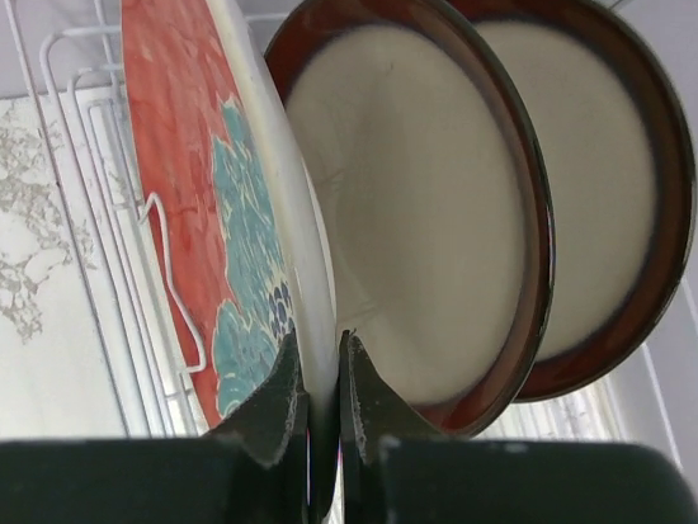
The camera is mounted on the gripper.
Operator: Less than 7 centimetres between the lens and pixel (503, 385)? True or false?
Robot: False.
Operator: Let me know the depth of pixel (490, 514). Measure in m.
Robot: 0.031 metres.
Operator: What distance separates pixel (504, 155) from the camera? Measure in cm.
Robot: 16.2 centimetres.
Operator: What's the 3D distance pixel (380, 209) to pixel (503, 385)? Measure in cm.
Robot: 9.0 centimetres.
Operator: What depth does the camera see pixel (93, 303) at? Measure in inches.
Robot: 11.0 inches.
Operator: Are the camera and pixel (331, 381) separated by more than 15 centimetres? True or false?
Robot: False.
